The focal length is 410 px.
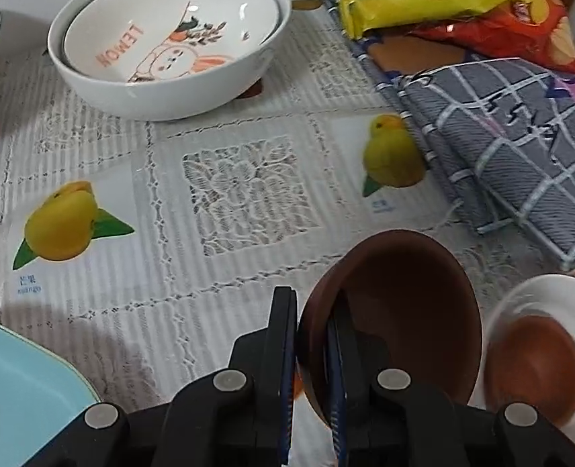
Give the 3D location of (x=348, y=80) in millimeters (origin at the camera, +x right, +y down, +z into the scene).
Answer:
(53, -135, 345)

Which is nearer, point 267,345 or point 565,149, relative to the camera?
point 267,345

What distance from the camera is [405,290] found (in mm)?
139

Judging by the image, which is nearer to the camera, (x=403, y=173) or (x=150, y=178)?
(x=150, y=178)

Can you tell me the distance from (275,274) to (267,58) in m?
0.149

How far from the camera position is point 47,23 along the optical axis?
33.4 cm

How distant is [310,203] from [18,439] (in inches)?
9.57

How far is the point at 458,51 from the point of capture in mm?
375

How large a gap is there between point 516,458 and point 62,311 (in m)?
0.250

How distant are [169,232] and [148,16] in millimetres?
224

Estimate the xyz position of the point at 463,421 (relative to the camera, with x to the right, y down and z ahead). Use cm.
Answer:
(3.5, 3.9, 7.3)

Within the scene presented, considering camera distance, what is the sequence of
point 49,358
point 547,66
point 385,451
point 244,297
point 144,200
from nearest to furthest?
point 385,451, point 49,358, point 244,297, point 144,200, point 547,66

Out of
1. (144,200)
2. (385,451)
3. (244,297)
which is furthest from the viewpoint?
(144,200)

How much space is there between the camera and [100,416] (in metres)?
0.070

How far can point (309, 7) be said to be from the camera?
15.92 inches

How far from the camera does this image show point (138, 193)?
271 millimetres

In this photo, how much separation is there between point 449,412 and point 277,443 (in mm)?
33

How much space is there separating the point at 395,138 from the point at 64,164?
0.846 ft

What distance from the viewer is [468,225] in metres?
0.277

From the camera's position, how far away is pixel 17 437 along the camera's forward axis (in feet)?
0.583

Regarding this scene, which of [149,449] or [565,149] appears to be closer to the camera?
[149,449]

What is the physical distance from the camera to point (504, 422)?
0.212 ft

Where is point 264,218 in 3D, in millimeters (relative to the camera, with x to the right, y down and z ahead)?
(-15, -10, 273)
